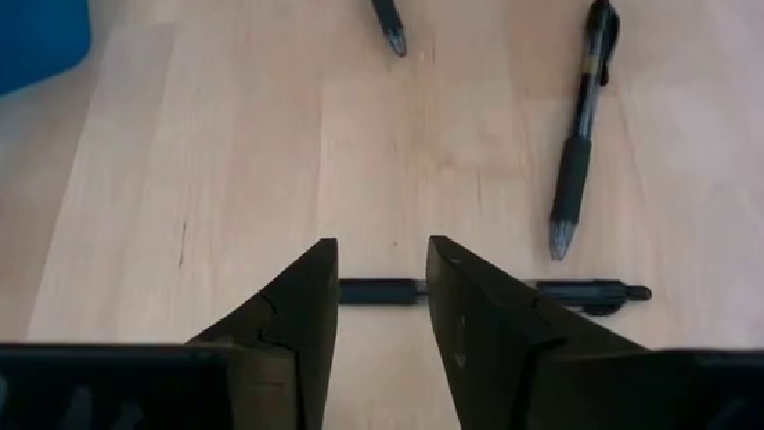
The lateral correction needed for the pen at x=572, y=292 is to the right.
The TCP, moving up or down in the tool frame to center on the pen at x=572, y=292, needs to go 4.4 cm down.
